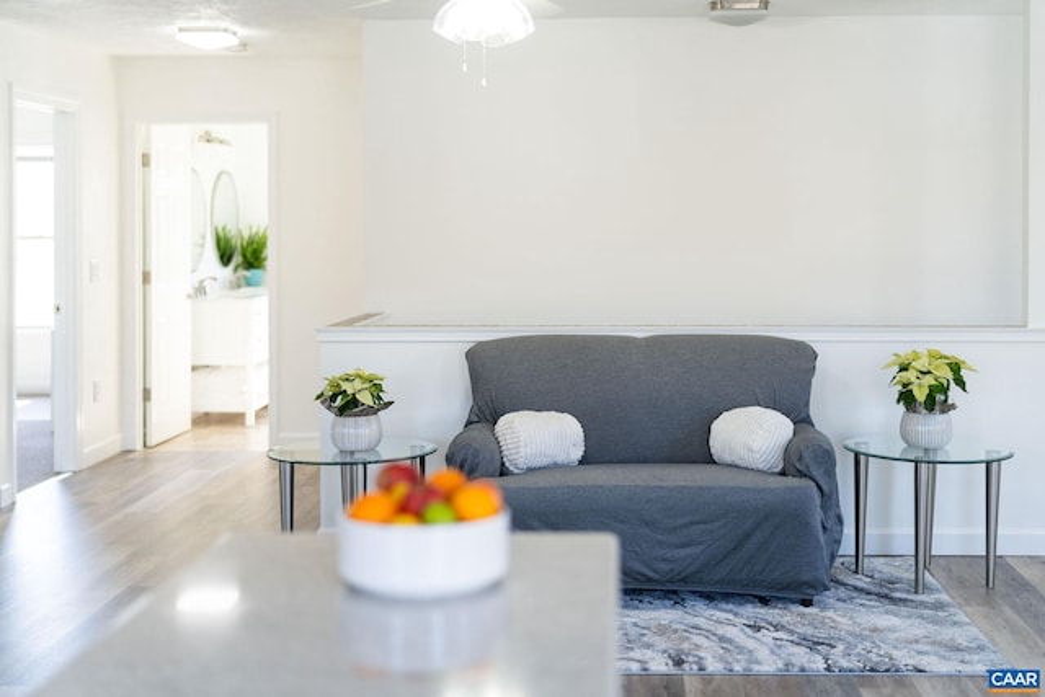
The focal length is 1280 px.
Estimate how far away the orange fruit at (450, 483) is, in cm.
188.1
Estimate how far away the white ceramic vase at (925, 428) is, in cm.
451.6
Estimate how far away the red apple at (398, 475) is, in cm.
191.9
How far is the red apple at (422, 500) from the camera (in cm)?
181.7
